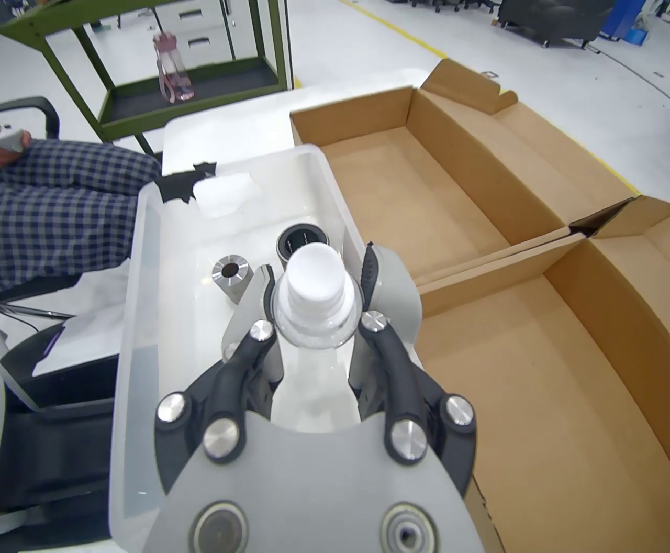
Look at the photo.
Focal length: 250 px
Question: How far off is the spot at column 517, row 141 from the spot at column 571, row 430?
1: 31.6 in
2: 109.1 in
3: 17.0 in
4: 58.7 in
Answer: 3: 17.0 in

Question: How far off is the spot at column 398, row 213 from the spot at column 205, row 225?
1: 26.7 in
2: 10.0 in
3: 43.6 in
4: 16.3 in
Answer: 2: 10.0 in

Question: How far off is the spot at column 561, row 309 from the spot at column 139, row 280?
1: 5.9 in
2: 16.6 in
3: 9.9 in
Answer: 2: 16.6 in

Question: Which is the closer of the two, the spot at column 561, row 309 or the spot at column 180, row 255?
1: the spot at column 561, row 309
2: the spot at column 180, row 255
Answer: 1: the spot at column 561, row 309

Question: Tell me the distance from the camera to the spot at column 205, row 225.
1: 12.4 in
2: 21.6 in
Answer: 1: 12.4 in

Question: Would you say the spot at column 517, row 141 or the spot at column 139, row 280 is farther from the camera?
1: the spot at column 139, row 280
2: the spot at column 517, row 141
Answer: 2: the spot at column 517, row 141

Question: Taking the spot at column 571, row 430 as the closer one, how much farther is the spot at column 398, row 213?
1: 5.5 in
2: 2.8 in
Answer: 1: 5.5 in

